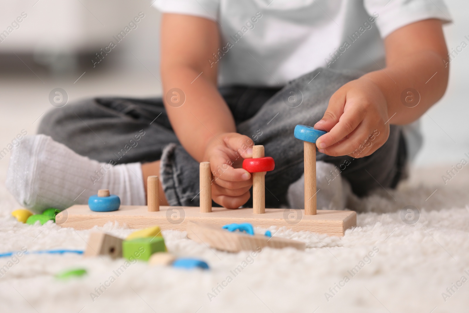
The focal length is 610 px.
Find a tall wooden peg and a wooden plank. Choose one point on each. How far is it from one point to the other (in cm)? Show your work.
Tall wooden peg: at (309, 164), depth: about 53.3 cm
Wooden plank: at (215, 216), depth: about 55.2 cm
Difference in the image plane: about 9.7 cm
Depth difference = 55.2 - 53.3 = 1.9 cm
Distance = sqrt(difference in the image plane^2 + depth difference^2) = sqrt(9.7^2 + 1.9^2) = 9.9 cm
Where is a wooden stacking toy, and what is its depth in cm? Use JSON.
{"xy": [225, 214], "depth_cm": 55.9}
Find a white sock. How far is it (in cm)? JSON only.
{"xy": [66, 176], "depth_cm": 62.0}
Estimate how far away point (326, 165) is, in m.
0.616
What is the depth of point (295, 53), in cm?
74.8
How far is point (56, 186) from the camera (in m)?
0.614
